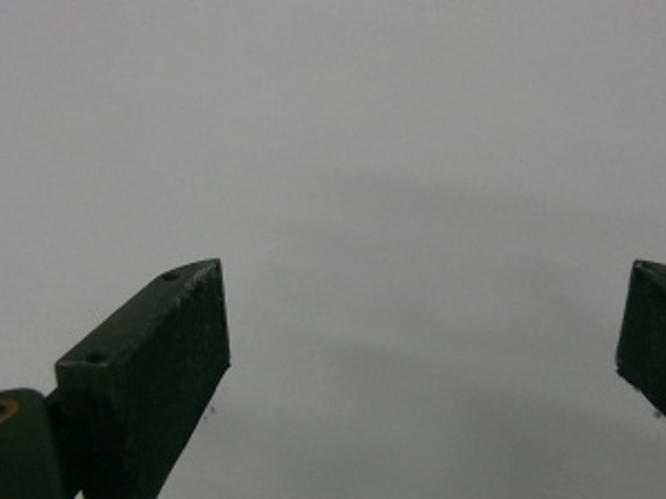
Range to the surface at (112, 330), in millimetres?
About 71 mm.
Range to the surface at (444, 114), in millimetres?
About 192 mm.
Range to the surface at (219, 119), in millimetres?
About 196 mm.
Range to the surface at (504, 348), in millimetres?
About 133 mm.
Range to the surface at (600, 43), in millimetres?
About 218 mm.
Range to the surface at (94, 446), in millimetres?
About 63 mm.
